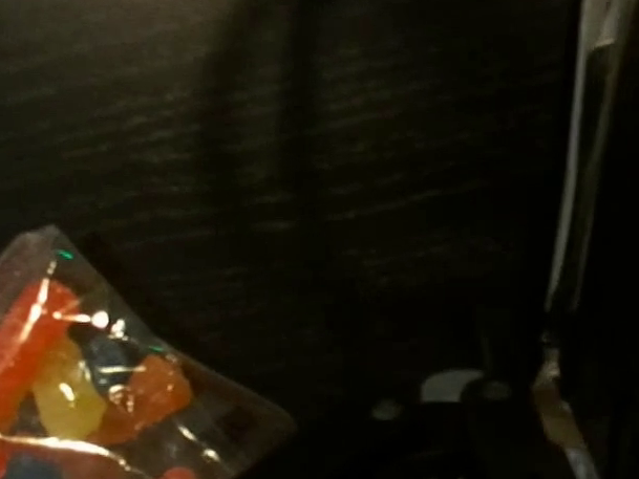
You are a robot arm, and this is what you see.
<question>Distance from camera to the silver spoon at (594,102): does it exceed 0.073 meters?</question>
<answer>yes</answer>
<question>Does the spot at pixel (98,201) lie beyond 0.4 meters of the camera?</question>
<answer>no</answer>
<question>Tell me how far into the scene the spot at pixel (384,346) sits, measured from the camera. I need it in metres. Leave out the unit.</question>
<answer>0.17</answer>
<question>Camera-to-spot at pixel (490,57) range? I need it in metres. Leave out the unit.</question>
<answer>0.15</answer>
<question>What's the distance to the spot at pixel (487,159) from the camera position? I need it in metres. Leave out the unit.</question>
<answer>0.16</answer>
